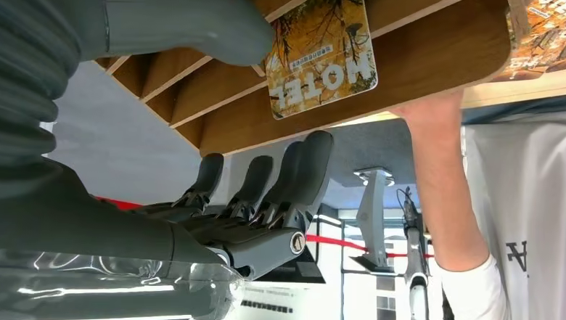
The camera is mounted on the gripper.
- camera to pixel (458, 261) longer than camera to pixel (508, 40)?
- Yes
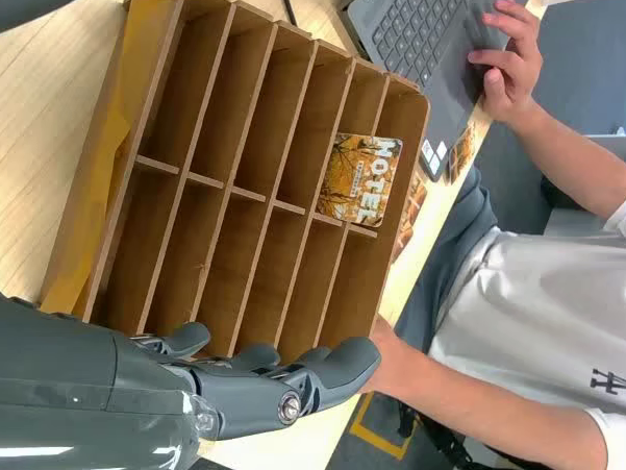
- camera to pixel (517, 63) longer than camera to pixel (578, 144)?
- No
